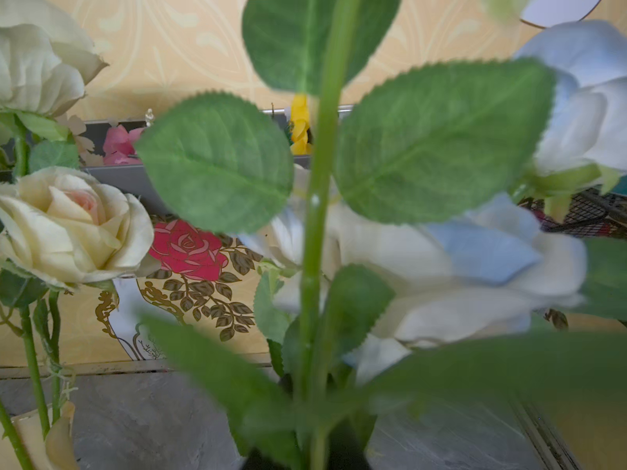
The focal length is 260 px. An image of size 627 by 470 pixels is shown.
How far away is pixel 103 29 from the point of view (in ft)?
0.84

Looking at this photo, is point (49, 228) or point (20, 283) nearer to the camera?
point (49, 228)

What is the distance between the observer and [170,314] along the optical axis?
1.487ft

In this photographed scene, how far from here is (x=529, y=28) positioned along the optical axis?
0.28m

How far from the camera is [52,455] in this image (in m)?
0.21

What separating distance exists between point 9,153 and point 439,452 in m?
0.57

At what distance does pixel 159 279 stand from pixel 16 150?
0.30 metres

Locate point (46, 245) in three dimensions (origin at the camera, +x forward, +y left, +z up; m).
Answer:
(0.137, 0.145, -0.005)

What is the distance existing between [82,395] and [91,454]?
0.368 feet

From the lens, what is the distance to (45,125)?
14.9cm

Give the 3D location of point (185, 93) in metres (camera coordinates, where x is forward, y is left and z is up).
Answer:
(0.288, 0.143, 0.147)

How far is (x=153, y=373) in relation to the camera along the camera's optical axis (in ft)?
1.61

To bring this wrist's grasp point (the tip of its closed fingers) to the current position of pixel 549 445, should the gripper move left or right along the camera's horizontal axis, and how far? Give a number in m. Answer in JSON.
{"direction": "right", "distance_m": 0.362}

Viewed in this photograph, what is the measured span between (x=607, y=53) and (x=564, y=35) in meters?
0.02

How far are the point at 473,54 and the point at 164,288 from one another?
51.3 centimetres

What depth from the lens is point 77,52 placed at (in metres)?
0.15

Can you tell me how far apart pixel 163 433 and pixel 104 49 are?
497 mm

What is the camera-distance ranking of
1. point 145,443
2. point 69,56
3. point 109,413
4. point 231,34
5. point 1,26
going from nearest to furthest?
point 1,26, point 69,56, point 231,34, point 145,443, point 109,413

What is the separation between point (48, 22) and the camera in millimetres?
135

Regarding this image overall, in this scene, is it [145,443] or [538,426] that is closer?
[145,443]

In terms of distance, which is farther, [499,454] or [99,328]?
[99,328]

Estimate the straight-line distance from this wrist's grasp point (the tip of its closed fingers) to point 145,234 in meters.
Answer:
0.14

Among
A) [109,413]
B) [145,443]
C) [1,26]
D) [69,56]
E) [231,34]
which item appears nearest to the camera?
[1,26]

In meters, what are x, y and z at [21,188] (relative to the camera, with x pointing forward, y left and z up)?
(0.135, 0.158, 0.023)

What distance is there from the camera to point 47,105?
0.15m

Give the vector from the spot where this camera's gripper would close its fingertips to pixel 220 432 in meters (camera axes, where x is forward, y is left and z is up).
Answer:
(0.318, 0.145, -0.242)

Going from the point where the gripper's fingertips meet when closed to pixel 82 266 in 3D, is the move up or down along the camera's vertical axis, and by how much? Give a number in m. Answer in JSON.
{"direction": "up", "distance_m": 0.034}
